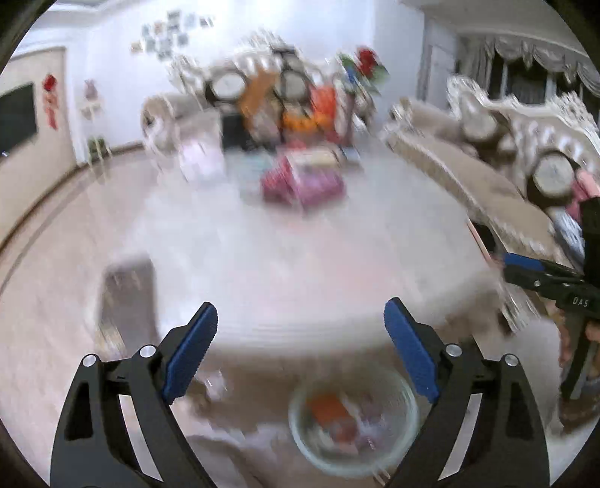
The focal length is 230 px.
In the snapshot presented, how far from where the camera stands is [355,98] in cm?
58.8

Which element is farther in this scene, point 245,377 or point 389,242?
point 389,242

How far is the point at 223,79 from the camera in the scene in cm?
146.5

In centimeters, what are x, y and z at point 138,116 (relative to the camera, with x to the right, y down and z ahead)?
(-211.1, -166.5, 213.8)

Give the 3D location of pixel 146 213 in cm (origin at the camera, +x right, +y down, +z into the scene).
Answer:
(-29.2, -5.8, 36.8)

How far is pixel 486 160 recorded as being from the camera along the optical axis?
1.077 m

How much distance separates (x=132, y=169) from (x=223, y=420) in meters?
2.675

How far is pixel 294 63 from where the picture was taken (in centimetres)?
162.1

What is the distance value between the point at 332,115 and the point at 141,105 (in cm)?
282.1

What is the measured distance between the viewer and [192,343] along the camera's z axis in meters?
0.079

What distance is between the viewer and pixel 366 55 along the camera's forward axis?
0.517 meters

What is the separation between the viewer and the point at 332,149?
73.0cm

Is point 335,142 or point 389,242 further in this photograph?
point 335,142

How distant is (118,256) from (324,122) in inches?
28.93

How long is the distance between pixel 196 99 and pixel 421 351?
220.6 centimetres

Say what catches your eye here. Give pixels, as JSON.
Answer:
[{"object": "pale basket", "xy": [407, 392]}]

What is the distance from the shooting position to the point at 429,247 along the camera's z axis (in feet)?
1.105

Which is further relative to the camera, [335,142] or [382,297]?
[335,142]
